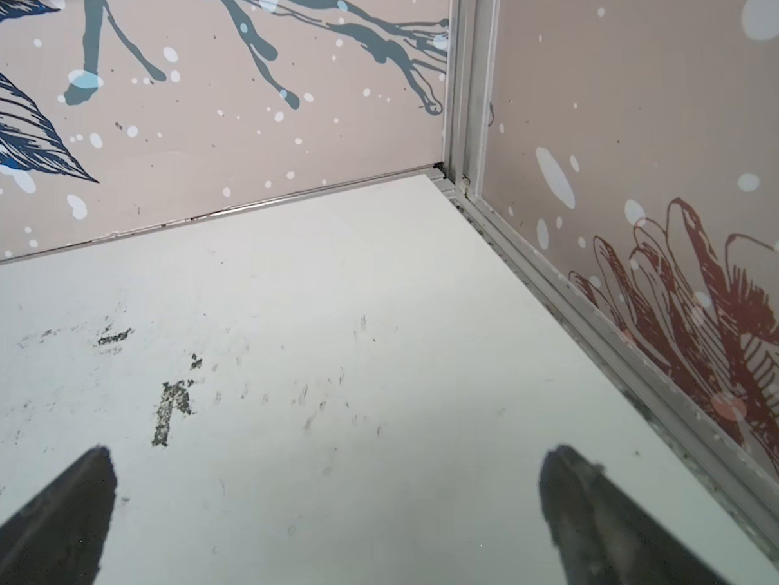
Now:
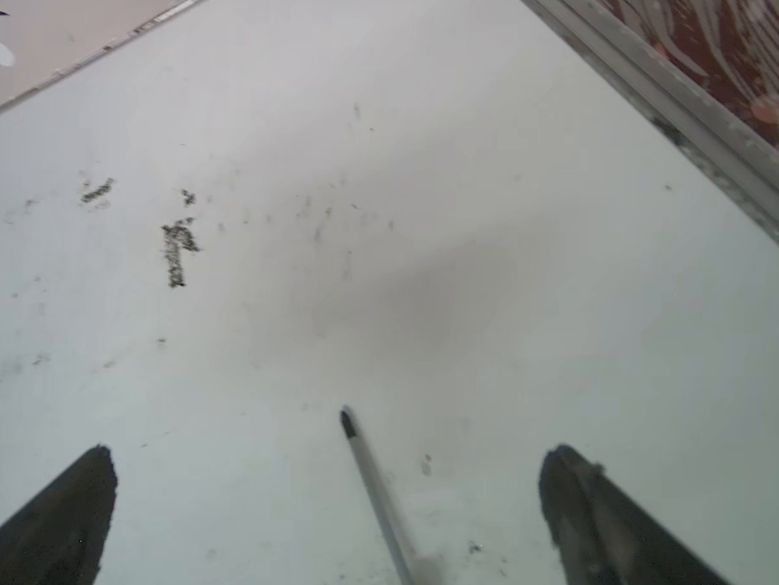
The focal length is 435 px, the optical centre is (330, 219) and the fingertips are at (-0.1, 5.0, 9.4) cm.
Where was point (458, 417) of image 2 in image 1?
out of view
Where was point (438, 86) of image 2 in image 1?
[436, 319]
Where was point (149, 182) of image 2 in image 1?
[164, 340]
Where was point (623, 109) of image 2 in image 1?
[597, 376]
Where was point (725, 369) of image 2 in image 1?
out of view
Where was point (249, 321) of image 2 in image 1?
[220, 498]
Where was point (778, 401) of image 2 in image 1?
out of view
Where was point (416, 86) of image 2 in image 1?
[418, 314]
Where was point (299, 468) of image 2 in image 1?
out of view
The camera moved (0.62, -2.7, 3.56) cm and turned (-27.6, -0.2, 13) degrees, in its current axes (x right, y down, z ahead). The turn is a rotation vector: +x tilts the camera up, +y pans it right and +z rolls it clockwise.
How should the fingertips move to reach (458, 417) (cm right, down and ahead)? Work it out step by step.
Match in image 1: out of view, so can't triangulate
Estimated depth ≈ 20.5 cm
Right of the camera ≈ 6.0 cm
Down from the camera ≈ 8.7 cm
Offset = (right, down, depth) - fingertips = (6.0, 8.7, 20.5) - (-0.1, 5.0, 9.4) = (6.1, 3.7, 11.1) cm
Between the fingers? no
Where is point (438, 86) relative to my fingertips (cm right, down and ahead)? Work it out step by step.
Match in image 1: (436, 319)
Lens distortion: small
Without the rotation = (436, 319) rotated by (27.6, 0.2, -13) degrees = (436, 79)
Disparity in y = 79 - 86 = -7 px, too small to triangulate
Estimated depth ≈ 29.1 cm
Right of the camera ≈ 7.2 cm
Down from the camera ≈ -8.4 cm
Offset = (right, down, depth) - fingertips = (7.2, -8.4, 29.1) - (-0.1, 5.0, 9.4) = (7.3, -13.4, 19.7) cm
Between the fingers? no
